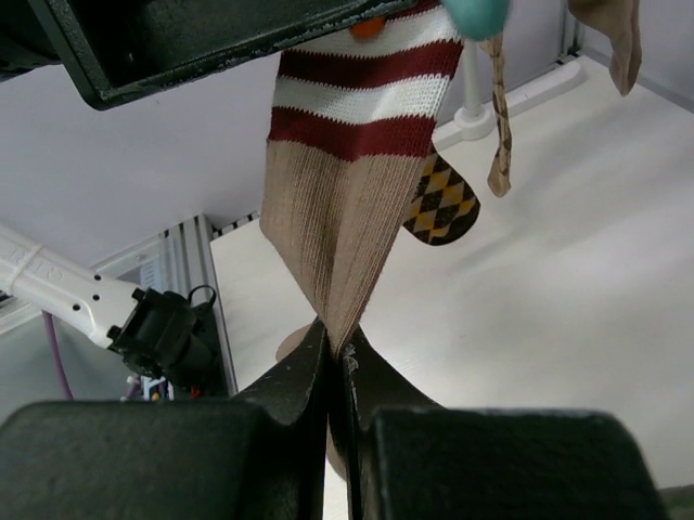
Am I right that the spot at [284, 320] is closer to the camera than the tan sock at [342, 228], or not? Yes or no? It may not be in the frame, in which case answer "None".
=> no
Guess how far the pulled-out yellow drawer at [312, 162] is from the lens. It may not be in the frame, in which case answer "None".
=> None
